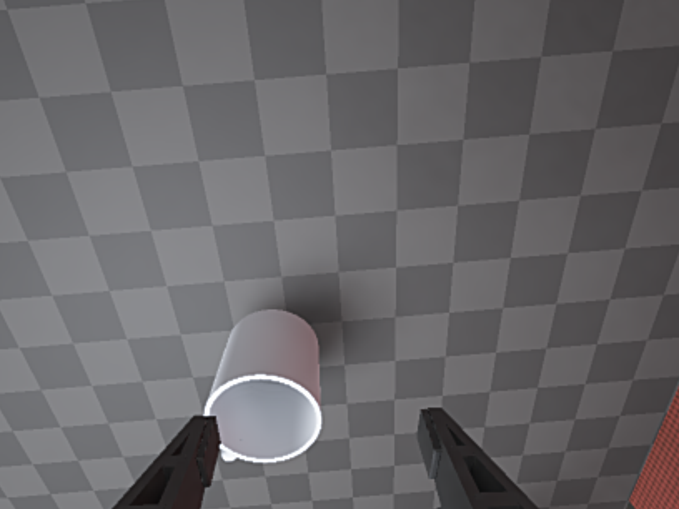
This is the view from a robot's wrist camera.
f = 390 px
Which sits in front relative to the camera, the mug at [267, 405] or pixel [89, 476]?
The mug at [267, 405].

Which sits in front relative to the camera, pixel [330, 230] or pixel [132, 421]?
Pixel [330, 230].

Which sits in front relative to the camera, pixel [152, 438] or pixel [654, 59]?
Pixel [654, 59].

